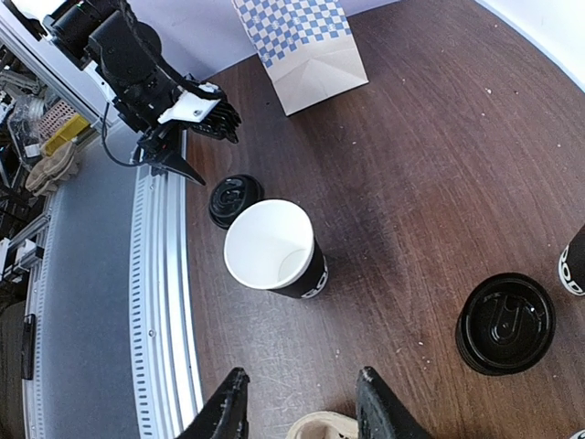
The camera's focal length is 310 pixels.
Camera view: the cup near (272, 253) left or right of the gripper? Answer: Left
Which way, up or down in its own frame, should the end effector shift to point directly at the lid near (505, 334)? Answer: Down
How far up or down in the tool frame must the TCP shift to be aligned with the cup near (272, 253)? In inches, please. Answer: 2.9 in down
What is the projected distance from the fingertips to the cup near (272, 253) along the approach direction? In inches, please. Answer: 8.4 in
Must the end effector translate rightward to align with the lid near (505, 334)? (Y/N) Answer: Y
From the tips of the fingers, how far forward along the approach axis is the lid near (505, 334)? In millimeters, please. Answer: 97 mm
